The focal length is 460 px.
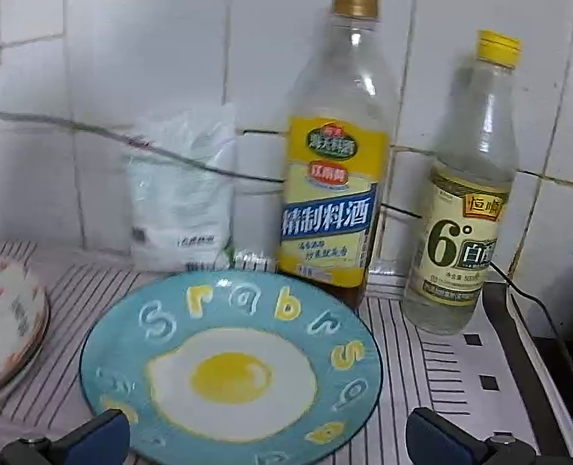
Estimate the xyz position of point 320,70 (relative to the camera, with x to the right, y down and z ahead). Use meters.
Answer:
(0.026, -0.126, 0.345)

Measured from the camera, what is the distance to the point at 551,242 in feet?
1.40

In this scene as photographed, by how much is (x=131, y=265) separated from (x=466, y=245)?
301 millimetres

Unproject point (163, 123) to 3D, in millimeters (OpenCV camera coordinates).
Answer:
(-103, -95, 381)

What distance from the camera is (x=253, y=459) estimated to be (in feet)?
0.77

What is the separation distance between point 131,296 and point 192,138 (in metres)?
0.14

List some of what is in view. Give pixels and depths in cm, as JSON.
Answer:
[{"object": "egg plate", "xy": [233, 374], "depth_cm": 30.1}]

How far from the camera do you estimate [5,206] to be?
0.45m

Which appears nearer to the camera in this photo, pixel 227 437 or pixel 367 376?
pixel 227 437

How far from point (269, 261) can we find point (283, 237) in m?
0.08

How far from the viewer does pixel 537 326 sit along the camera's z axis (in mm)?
461

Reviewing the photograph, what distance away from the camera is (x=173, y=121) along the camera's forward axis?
381mm

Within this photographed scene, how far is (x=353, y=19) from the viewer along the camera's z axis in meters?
0.31

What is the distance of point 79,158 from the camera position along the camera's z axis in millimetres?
422

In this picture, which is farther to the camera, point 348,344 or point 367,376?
point 348,344

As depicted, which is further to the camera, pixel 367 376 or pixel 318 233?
pixel 318 233

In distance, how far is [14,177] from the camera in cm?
43.1
